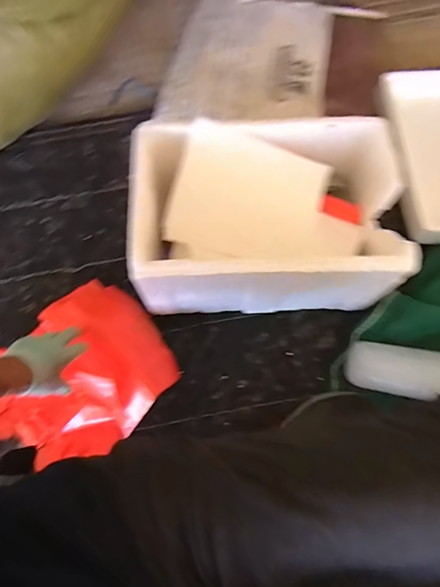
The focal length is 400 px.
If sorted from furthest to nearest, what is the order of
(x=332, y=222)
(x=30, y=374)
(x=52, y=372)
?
(x=332, y=222) → (x=52, y=372) → (x=30, y=374)

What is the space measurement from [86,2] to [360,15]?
2.376 feet

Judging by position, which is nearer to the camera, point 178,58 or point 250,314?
point 250,314

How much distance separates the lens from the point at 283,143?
0.739m

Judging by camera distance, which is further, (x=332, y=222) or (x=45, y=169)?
(x=45, y=169)

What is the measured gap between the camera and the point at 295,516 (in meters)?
0.330

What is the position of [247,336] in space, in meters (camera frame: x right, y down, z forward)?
(0.057, 0.090, 0.841)

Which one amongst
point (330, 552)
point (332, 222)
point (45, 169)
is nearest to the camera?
point (330, 552)

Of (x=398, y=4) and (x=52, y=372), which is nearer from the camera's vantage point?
(x=52, y=372)

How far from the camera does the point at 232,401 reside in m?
0.812

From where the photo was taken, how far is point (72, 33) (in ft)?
2.754

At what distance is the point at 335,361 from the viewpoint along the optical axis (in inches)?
32.39

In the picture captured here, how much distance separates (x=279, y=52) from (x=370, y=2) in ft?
0.980

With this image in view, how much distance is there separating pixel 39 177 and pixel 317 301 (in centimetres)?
76.2

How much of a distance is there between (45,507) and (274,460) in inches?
7.78

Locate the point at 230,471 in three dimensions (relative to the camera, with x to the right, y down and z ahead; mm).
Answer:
(9, 153, 341)

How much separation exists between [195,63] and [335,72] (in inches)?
14.34

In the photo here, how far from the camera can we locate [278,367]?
83.5 cm

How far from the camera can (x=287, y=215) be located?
771 mm

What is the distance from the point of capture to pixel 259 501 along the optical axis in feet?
1.083

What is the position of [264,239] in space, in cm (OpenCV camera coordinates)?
(8.7, -10.6, 78.0)

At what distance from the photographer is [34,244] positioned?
3.099 feet

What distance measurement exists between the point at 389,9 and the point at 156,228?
0.941 metres
